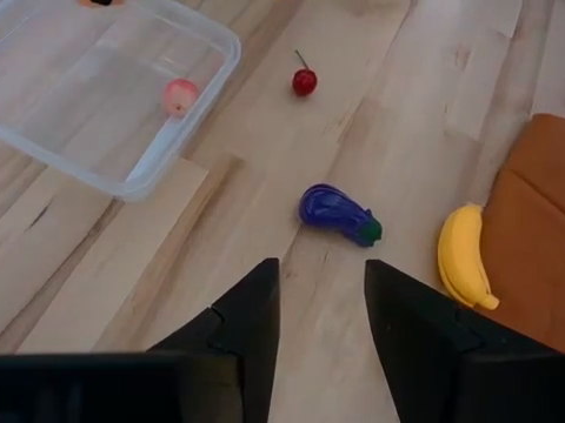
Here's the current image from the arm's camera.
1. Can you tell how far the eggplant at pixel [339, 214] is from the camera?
31.3 cm.
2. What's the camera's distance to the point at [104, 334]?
27.0 cm.
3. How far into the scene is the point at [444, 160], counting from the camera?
38.9 cm.
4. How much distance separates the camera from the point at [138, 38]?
36.9 cm.
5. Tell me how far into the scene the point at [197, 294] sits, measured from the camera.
29.3 cm.
